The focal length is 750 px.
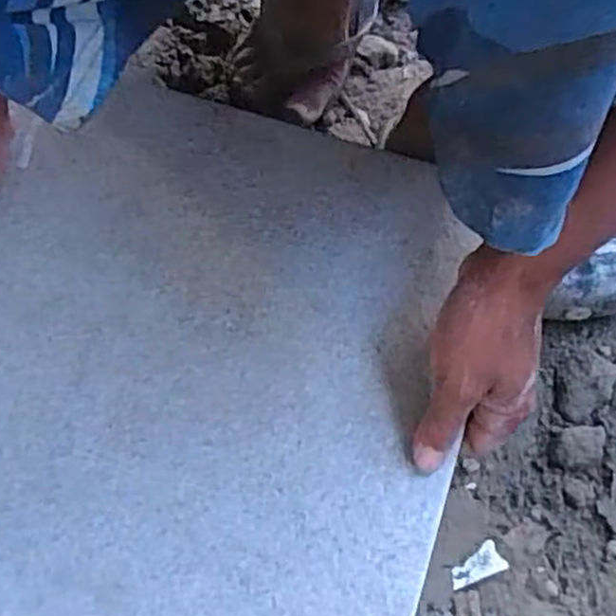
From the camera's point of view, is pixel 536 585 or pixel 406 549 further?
pixel 536 585

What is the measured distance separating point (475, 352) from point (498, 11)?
21.2cm

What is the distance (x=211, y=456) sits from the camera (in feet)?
1.570

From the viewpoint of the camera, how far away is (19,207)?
21.28 inches

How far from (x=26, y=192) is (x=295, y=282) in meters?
0.213

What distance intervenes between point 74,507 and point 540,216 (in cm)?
33.4

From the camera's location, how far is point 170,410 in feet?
1.602

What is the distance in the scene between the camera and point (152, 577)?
1.492ft

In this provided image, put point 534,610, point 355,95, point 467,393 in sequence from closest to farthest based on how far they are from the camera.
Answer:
point 467,393 → point 534,610 → point 355,95

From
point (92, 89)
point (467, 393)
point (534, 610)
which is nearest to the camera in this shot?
point (92, 89)

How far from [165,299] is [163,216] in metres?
0.065

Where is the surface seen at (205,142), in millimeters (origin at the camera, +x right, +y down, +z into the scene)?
(-79, -126, 563)

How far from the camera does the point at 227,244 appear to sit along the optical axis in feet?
1.746

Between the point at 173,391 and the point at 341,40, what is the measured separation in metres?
0.352

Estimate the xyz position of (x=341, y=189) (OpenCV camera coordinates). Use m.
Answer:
(0.024, -0.087, 0.544)

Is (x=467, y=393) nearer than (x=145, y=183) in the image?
Yes

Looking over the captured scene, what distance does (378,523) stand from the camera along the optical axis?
46.6cm

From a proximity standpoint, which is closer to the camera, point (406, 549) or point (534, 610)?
point (406, 549)

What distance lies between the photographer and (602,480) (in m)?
0.549

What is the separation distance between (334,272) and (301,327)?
0.046 m

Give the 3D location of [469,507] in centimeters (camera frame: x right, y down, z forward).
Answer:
(11.3, 14.0, 54.7)

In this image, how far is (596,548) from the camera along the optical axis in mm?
535

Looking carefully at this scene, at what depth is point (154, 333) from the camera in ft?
1.663
